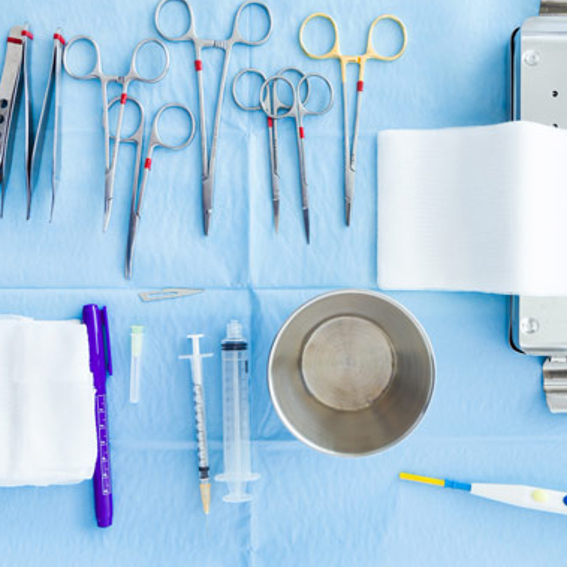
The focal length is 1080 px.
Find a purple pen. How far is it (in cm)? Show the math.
Location: (99, 376)
Edge pixels: (96, 307), (105, 525)
Span in the image = sqrt((105 - 96)^2 + (525 - 307)^2) = 218 px
Physical span ≈ 13.9 cm
Depth = focal length * physical span / span in the image = 1080 * 13.9 / 218 = 68.9 cm
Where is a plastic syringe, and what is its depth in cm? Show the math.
Location: (237, 415)
Edge pixels: (234, 320), (238, 501)
Span in the image = sqrt((238 - 234)^2 + (501 - 320)^2) = 181 px
Physical span ≈ 11.6 cm
Depth = focal length * physical span / span in the image = 1080 * 11.6 / 181 = 69.2 cm
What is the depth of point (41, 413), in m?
0.676
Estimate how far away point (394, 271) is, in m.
0.694
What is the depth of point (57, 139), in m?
0.694
